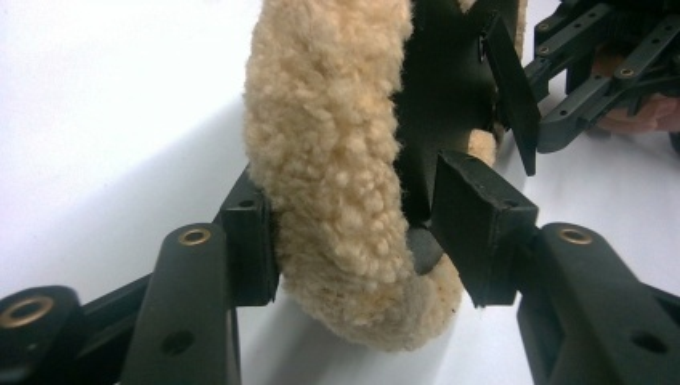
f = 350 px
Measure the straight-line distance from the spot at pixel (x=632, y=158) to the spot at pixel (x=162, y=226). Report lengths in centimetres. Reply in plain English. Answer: It's about 32.5 centimetres.
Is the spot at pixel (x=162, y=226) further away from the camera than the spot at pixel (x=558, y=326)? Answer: Yes
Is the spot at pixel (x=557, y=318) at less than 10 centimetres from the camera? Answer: Yes
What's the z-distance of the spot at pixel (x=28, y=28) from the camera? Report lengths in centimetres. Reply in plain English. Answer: It's roughly 17.5 centimetres from the lens.
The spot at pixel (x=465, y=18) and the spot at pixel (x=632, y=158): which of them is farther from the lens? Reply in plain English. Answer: It would be the spot at pixel (x=632, y=158).
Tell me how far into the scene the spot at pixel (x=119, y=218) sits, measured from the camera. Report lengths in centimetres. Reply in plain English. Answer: Looks like 12.9 centimetres.
